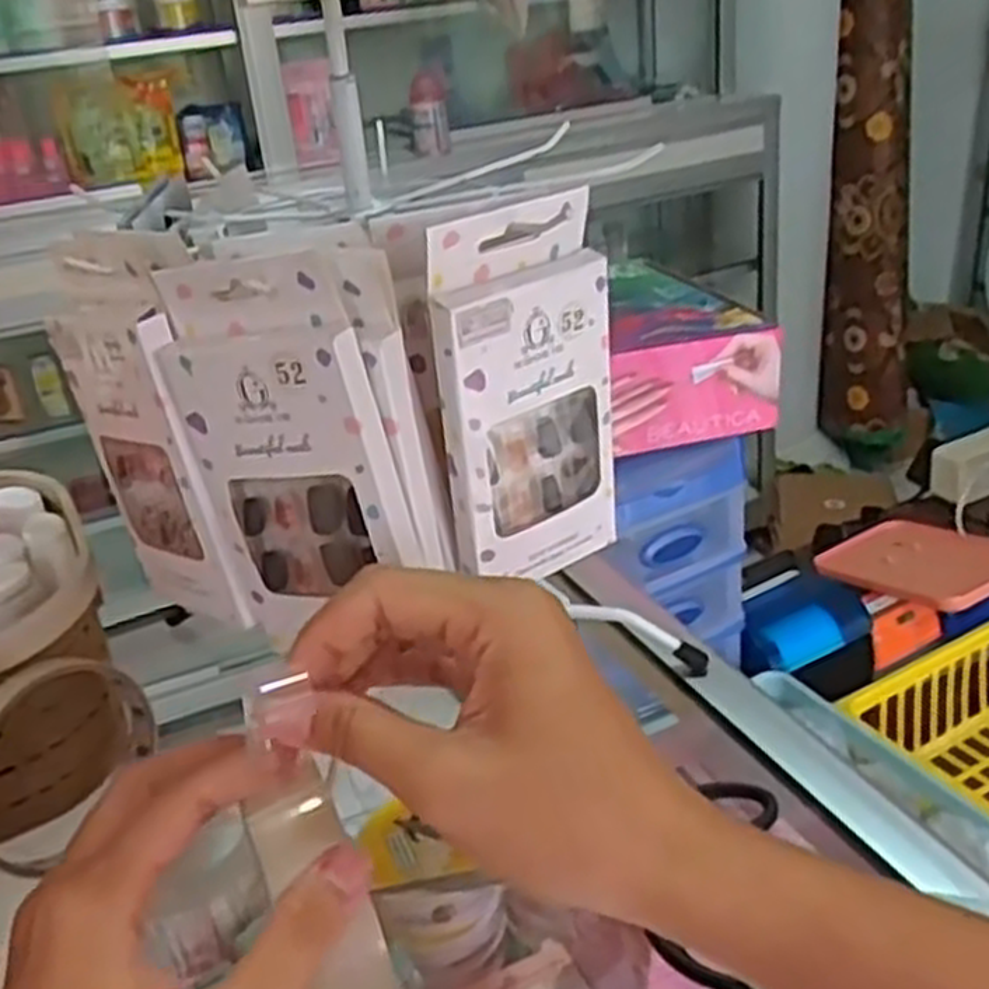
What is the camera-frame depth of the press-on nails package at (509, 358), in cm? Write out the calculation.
Edges: (504, 205), (549, 575)
Real size across the view ≈ 13.4 cm
Apparent size = √((549 − 504)² + (575 − 205)²) = 373 px
Focal length ≈ 1050 px
Distance from the camera = focal length × real size / apparent size = 1050 × 13.4 / 373 = 37.7 cm
